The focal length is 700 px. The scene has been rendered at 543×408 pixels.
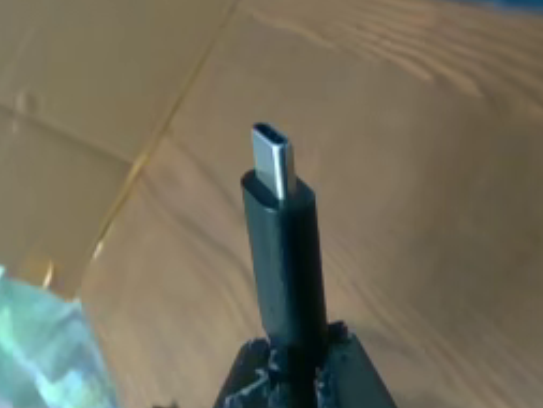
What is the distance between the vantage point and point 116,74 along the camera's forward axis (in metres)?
0.927

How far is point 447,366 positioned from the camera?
0.462m

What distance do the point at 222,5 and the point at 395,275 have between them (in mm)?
553

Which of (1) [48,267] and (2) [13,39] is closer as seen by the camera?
(2) [13,39]

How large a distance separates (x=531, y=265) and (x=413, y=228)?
0.108m

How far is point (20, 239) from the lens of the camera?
96.4cm

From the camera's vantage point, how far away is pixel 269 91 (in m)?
0.780

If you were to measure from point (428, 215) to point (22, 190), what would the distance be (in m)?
0.615

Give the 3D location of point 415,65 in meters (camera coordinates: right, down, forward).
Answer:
(0.125, -0.121, 0.597)

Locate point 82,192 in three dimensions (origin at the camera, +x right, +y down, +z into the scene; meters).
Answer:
(-0.261, -0.018, 0.972)

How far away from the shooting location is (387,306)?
52.4 centimetres

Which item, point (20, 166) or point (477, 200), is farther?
point (20, 166)

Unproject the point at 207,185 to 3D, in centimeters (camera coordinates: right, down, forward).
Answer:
(-7.4, -2.3, 81.3)

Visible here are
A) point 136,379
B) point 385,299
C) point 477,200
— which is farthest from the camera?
point 136,379

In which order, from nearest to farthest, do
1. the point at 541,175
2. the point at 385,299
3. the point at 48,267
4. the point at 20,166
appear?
1. the point at 541,175
2. the point at 385,299
3. the point at 20,166
4. the point at 48,267

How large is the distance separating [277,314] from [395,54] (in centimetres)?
56.1

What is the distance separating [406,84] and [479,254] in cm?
18.5

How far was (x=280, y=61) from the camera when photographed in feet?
2.584

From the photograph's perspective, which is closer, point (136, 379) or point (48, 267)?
point (136, 379)

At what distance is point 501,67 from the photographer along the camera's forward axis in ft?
1.692

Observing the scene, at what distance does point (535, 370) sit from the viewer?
1.354ft

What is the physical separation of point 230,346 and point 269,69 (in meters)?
0.319

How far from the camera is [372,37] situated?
66.1cm
